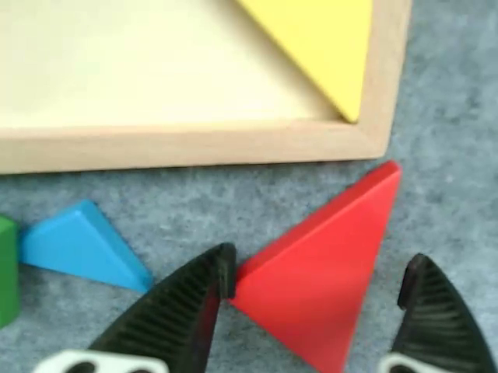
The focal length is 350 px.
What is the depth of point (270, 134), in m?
0.090
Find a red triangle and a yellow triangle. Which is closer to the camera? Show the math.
Red triangle: pixel (327, 287), depth ~ 11.4 cm
Yellow triangle: pixel (314, 43), depth ~ 8.0 cm
Compare the depths: 8.0 < 11.4
Answer: yellow triangle
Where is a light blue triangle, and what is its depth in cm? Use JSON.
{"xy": [82, 247], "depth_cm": 10.3}
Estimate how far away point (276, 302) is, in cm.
11.6
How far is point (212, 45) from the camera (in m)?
0.086
